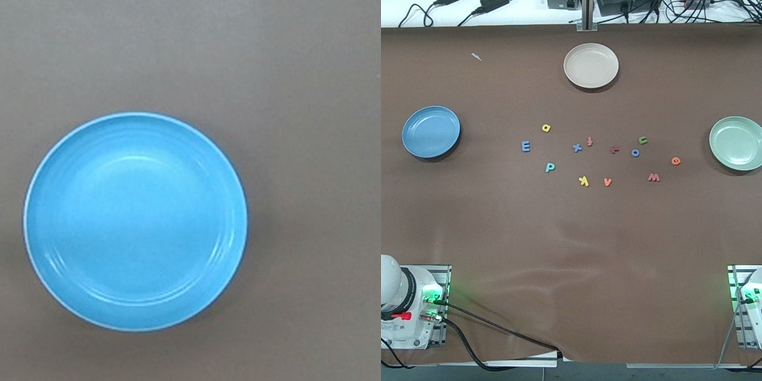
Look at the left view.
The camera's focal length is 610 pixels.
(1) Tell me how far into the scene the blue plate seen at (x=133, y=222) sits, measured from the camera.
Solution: 554 mm.
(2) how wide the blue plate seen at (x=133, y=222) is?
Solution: 198 mm.
